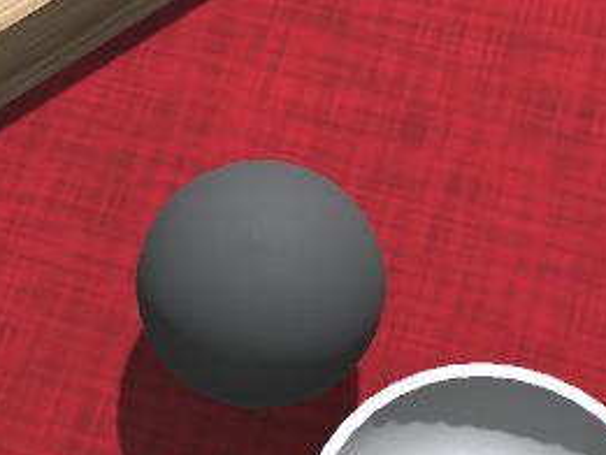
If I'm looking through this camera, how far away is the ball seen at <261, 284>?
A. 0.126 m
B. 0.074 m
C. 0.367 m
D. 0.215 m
D.
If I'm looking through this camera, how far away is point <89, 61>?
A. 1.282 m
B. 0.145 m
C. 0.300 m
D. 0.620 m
C.
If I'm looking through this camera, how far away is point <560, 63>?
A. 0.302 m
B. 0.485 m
A.
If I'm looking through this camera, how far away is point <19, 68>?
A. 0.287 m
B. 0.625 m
A.
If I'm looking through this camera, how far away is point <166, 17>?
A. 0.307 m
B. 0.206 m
A.
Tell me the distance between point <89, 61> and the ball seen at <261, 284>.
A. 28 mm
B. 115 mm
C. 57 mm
B.
